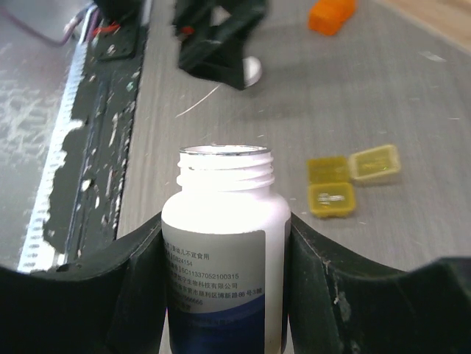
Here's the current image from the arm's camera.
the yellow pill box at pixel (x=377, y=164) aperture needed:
1.2 inches
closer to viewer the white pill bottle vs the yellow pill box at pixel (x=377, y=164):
The white pill bottle
